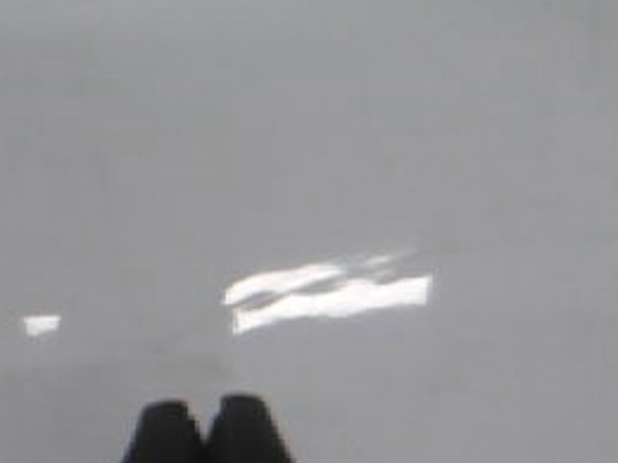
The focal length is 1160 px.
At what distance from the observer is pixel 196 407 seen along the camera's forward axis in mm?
154

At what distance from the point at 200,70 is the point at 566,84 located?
4.8 cm

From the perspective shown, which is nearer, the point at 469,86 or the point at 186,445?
the point at 186,445

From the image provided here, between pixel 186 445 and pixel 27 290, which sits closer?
pixel 186 445

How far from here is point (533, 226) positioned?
0.158 m

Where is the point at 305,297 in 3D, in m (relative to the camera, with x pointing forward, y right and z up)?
(0.155, -0.001, -0.009)

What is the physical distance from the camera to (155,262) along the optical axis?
152mm

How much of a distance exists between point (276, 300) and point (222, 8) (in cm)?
3.9

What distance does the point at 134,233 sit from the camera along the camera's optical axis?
151mm

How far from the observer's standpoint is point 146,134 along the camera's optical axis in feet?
0.492

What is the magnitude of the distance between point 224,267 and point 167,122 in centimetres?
2.0

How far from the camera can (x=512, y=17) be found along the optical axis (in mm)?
155

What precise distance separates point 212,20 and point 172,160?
0.019 m

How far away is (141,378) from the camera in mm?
153

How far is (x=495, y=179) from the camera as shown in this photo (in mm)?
156

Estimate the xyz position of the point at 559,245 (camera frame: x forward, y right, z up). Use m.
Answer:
(0.158, 0.033, -0.002)

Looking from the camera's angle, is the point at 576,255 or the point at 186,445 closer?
the point at 186,445

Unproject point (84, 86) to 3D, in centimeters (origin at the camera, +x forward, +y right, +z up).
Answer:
(14.9, -2.9, 1.9)

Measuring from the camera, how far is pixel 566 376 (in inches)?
6.30
